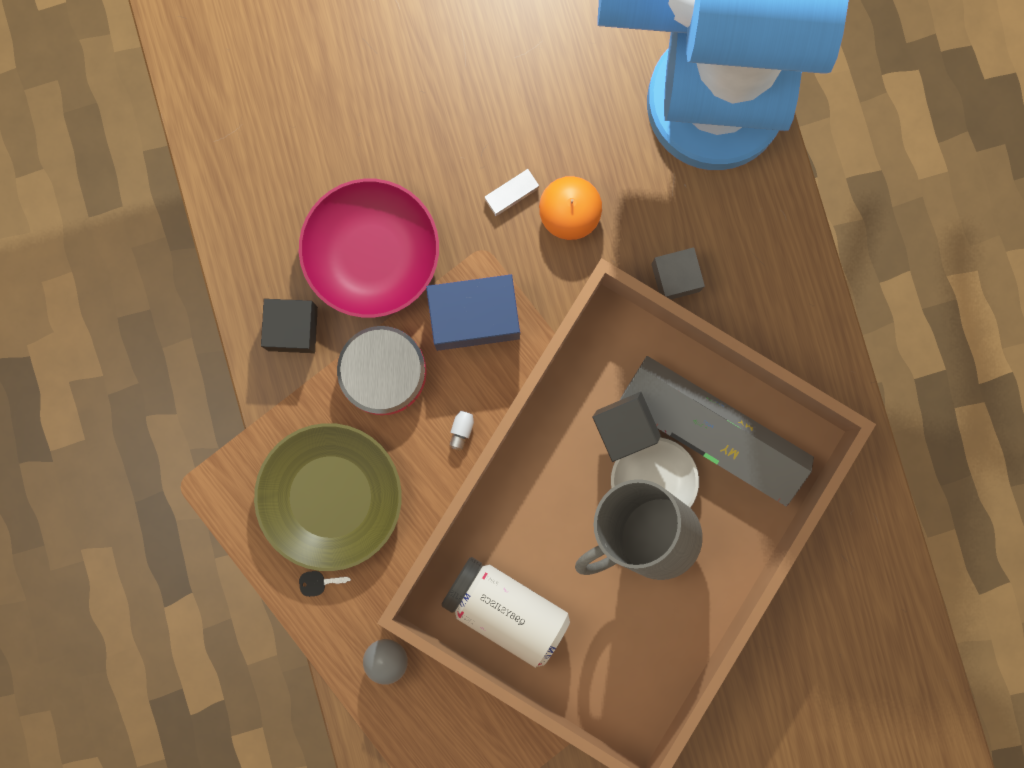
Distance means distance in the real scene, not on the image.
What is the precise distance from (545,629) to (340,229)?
0.44 m

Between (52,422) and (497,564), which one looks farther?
(52,422)

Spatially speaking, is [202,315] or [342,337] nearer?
[342,337]

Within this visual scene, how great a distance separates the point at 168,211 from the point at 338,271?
3.434 ft

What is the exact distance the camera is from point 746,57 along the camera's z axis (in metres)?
1.23

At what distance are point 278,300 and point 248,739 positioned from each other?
3.769 feet

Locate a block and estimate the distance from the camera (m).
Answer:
[511,192], 1.530 m

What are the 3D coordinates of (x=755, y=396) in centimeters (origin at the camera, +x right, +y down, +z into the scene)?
(23.9, 1.2, 152.5)

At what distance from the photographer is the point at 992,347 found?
2.48m

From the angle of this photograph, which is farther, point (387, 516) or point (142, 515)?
point (142, 515)

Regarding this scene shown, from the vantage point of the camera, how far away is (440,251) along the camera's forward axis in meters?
1.54

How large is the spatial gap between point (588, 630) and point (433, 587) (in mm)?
156

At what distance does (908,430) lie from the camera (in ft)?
8.09

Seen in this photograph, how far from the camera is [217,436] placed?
2466 millimetres

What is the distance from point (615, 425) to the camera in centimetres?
144.3

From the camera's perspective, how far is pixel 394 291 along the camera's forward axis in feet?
5.01

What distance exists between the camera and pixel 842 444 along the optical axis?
1495 mm

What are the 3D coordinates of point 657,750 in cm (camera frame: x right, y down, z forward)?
(13.9, 35.0, 148.5)

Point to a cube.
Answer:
(678, 274)
